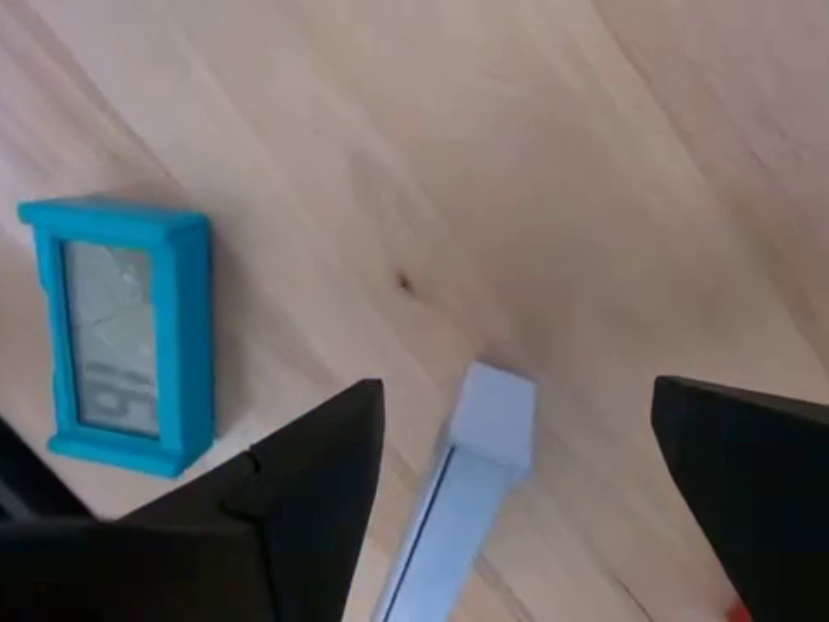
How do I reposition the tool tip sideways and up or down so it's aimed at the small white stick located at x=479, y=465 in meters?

left 0.009 m and down 0.006 m

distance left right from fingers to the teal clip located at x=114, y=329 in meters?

left 0.093 m

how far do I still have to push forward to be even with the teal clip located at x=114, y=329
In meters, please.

about 0.023 m

